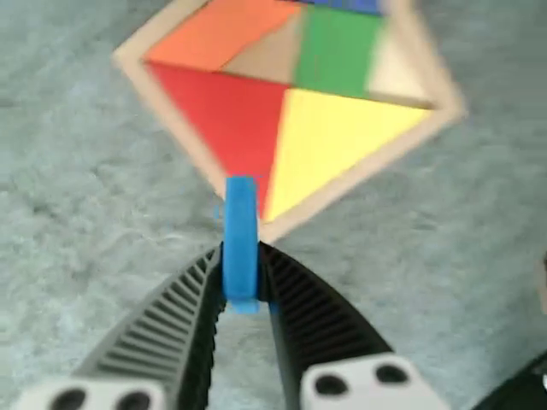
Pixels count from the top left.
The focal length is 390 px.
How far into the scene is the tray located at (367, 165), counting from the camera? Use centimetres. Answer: It's about 19.6 centimetres away.
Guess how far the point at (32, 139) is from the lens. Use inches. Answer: Close to 8.2 inches.
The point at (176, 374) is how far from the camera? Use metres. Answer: That's 0.078 metres.
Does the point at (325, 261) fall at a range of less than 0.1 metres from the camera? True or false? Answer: false
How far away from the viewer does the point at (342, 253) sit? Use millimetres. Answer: It's roughly 219 millimetres from the lens.
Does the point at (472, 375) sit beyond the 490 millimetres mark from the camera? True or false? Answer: false
